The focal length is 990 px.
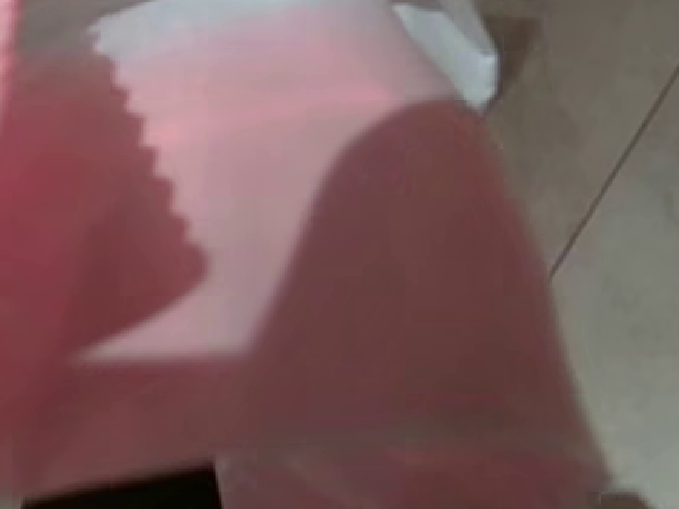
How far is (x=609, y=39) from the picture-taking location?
2.262 feet

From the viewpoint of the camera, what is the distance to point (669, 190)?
0.63 m

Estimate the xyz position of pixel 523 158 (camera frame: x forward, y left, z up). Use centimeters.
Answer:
(67.1, -11.1, 6.3)

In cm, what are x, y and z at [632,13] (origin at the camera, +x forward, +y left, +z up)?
(69.4, -18.4, 15.9)

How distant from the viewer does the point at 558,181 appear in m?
0.66

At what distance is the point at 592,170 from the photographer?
0.65 m

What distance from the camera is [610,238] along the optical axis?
0.63 meters

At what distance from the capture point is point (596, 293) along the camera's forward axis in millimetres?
618

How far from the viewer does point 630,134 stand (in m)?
0.66

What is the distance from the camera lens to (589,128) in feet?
2.18

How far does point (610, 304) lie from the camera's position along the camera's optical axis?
2.008ft

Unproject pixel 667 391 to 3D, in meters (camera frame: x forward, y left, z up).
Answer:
(0.581, -0.165, -0.070)
